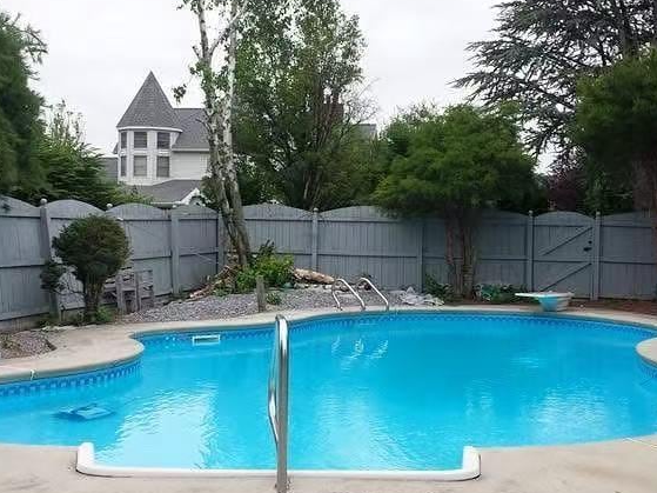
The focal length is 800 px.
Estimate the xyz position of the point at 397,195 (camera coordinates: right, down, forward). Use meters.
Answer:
(1.51, -1.11, 17.50)

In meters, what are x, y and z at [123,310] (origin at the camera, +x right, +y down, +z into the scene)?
(-3.56, 1.10, 13.83)

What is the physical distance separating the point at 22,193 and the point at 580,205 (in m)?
14.6

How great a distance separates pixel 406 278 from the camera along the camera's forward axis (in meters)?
18.8

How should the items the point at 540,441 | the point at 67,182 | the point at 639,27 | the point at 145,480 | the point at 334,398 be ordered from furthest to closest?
the point at 639,27 > the point at 67,182 > the point at 334,398 > the point at 540,441 > the point at 145,480

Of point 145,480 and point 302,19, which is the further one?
point 302,19

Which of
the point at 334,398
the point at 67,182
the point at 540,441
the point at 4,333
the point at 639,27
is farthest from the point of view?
the point at 639,27

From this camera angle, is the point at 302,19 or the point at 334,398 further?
the point at 302,19

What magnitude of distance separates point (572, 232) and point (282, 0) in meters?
8.23

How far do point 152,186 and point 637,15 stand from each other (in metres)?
22.9

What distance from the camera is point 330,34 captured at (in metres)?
21.4

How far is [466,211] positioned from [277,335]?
13628 millimetres

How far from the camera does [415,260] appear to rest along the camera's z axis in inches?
739

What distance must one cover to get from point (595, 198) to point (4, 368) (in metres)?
15.0

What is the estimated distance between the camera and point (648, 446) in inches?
236

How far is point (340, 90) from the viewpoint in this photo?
74.0ft

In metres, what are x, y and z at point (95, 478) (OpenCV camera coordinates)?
(-1.47, 1.46, 5.01)

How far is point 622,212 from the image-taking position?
19.3m

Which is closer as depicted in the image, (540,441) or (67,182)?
(540,441)

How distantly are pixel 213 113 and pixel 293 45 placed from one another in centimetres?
328

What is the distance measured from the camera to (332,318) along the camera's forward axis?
15056mm

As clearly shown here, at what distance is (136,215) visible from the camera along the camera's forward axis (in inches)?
599

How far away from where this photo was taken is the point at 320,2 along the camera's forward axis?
18.1m
